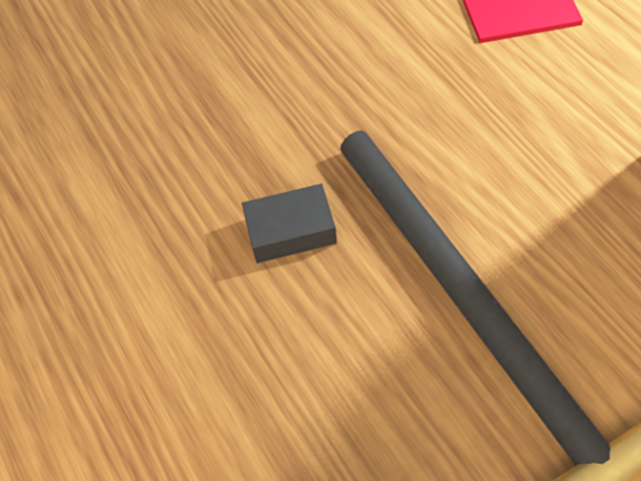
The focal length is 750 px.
farther target (the block seen at (289, 222), the point at (7, 57)) - The point at (7, 57).
lens-to-point at (548, 279) distance - 54.1 centimeters.
Distance (the block seen at (289, 222), the point at (467, 338)) - 15.1 centimeters.
camera-to-point at (444, 274) distance - 52.5 centimeters.
deeper object, the point at (481, 0) vs the point at (467, 338) - The point at (481, 0).
the point at (132, 112) distance to camera - 64.1 centimeters.
